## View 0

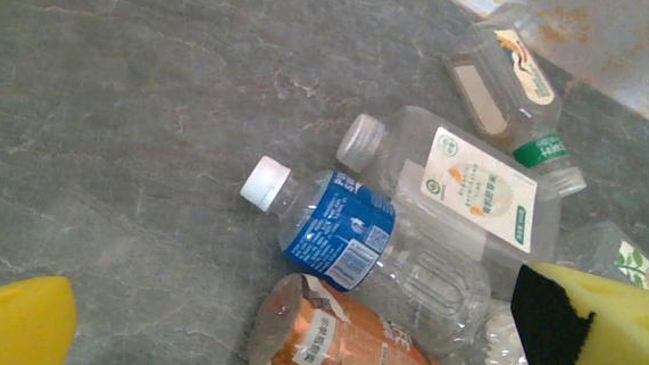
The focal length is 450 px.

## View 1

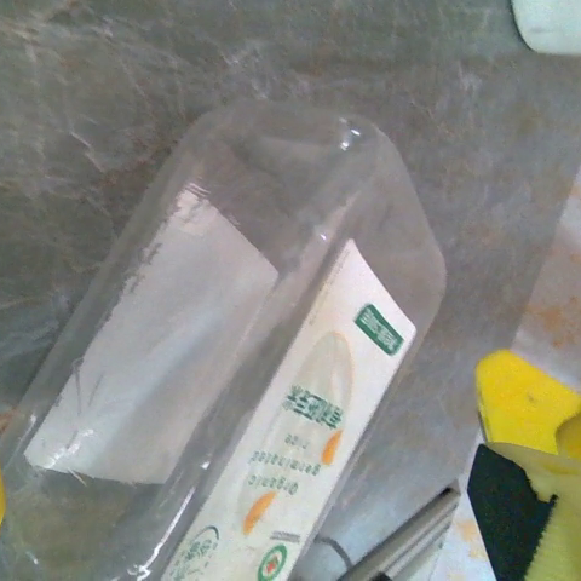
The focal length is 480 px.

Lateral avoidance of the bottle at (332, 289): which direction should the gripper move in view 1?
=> left
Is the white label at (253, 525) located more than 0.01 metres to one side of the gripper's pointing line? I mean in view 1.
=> Yes.
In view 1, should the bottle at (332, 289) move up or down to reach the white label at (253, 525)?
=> down
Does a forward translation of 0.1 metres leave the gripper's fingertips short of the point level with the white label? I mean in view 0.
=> Yes.
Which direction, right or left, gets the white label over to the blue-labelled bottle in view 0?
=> left
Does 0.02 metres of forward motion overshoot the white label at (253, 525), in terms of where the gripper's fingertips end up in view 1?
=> Yes.
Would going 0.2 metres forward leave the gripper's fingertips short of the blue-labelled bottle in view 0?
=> No.
